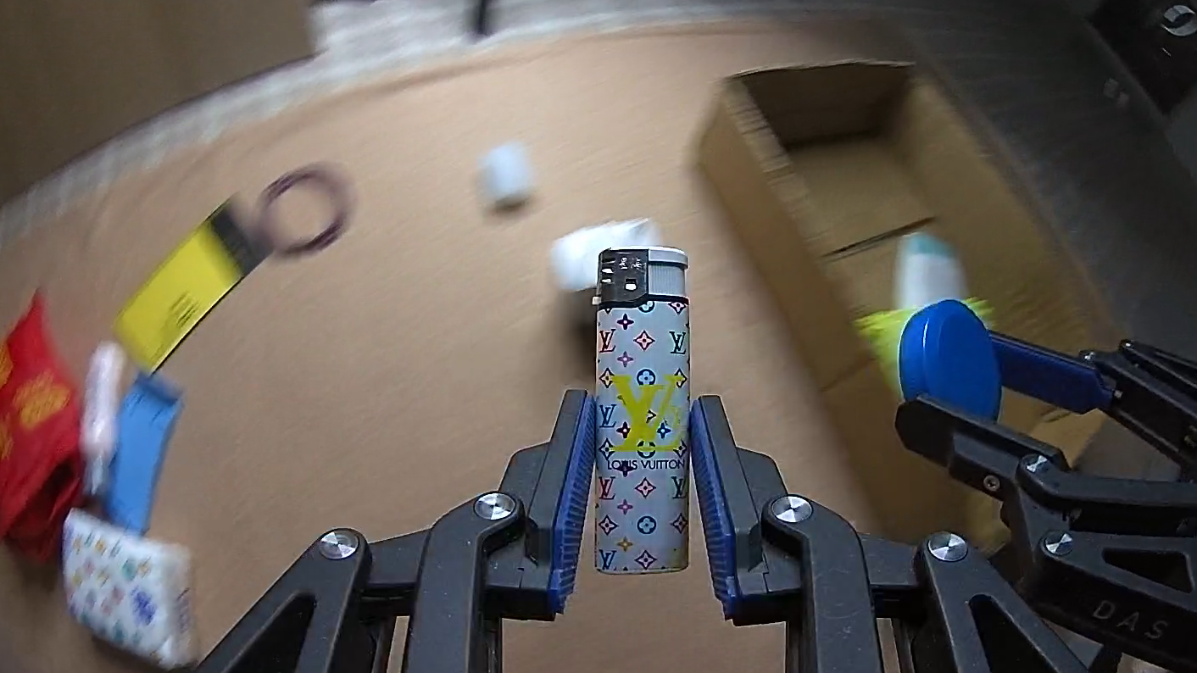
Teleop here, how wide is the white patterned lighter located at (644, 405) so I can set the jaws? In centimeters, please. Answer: About 2.1 centimeters
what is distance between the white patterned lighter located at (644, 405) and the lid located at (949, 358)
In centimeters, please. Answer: About 10.0 centimeters
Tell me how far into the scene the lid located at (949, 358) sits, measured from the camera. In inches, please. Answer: About 5.6 inches
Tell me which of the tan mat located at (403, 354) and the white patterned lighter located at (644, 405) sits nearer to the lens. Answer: The white patterned lighter
